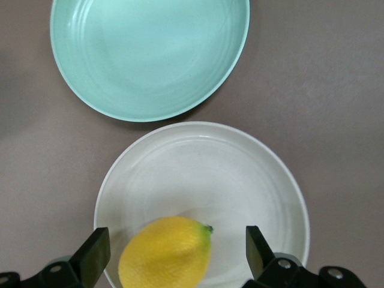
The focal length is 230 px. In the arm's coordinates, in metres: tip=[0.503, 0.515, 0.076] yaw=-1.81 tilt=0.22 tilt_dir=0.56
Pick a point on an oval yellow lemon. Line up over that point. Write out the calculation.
Oval yellow lemon: pixel (166, 255)
Where the gripper would land: (187, 215)
Gap right in the image ~ -0.011 m
Gap up in the image ~ -0.023 m
Image right, in the arm's axes = (cos(yaw), sin(yaw)) = (cos(-1.81), sin(-1.81)) = (-0.237, -0.972)
Image up, in the arm's axes = (-sin(yaw), cos(yaw)) = (0.972, -0.237)
Move = gap right * image right + gap up * image up = -0.011 * (-0.237, -0.972) + (-0.023) * (0.972, -0.237) = (-0.020, 0.016) m
New position = tip + move = (0.503, 0.515) + (-0.020, 0.016) = (0.483, 0.531) m
Length of the move = sqrt((-0.020)**2 + 0.016**2) = 0.026 m
Lined up before moving (within 0.02 m)? 0.026 >= 0.02, so no
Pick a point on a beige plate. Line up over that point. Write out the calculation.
Beige plate: pixel (204, 169)
Where the gripper would land: (187, 215)
Gap right in the image ~ 0.012 m
Gap up in the image ~ 0.038 m
Image right, in the arm's axes = (cos(yaw), sin(yaw)) = (cos(-1.81), sin(-1.81)) = (-0.237, -0.972)
Image up, in the arm's axes = (-sin(yaw), cos(yaw)) = (0.972, -0.237)
Move = gap right * image right + gap up * image up = 0.012 * (-0.237, -0.972) + 0.038 * (0.972, -0.237) = (0.034, -0.021) m
New position = tip + move = (0.503, 0.515) + (0.034, -0.021) = (0.537, 0.494) m
Length of the move = sqrt(0.034**2 + (-0.021)**2) = 0.040 m
Lined up before moving (within 0.02 m)? 0.040 >= 0.02, so no
